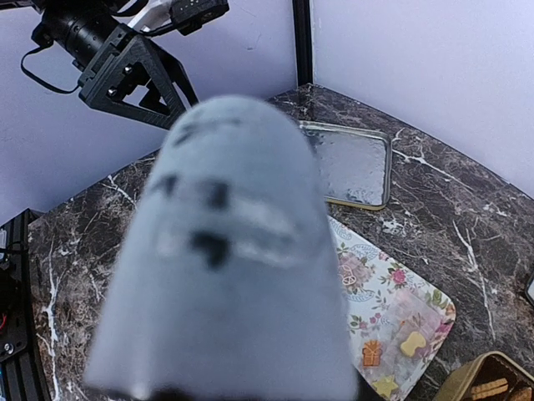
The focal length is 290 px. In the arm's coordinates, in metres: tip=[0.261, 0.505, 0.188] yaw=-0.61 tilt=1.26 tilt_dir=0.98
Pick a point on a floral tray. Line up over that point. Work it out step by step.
Floral tray: at (401, 317)
Going straight down, the gripper lands at: (277, 400)
Error right in the image ≈ 0.126 m
Error up in the image ≈ 0.064 m
Image right, in the arm's axes = (cos(yaw), sin(yaw)) = (cos(-0.61), sin(-0.61)) = (0.820, -0.573)
Image up, in the arm's axes = (-sin(yaw), cos(yaw)) = (0.573, 0.820)
Move = error right × image right + error up × image up = 0.126 × (0.820, -0.573) + 0.064 × (0.573, 0.820) = (0.140, -0.020) m
Goal = tip + move = (0.261, 0.505) + (0.140, -0.020) = (0.401, 0.485) m
Length of the move = √(0.140² + (-0.020)²) = 0.141 m
Lined up to begin with (within 0.02 m)? 0.141 ≥ 0.02, so no
